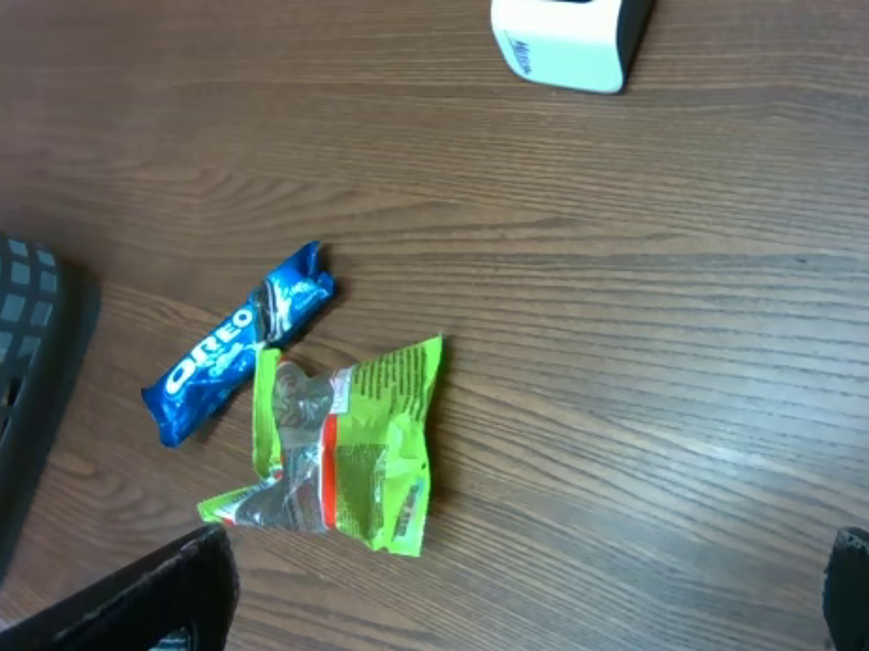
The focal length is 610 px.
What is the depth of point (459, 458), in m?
0.408
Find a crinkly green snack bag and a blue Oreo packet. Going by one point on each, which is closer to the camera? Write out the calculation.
Crinkly green snack bag: at (348, 443), depth ≈ 37.7 cm
Blue Oreo packet: at (234, 349), depth ≈ 46.3 cm
Comparison: 37.7 < 46.3
Answer: crinkly green snack bag
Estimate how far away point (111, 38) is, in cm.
66.5
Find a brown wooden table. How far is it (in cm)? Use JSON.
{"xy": [777, 320], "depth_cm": 34.8}
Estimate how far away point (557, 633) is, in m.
0.362
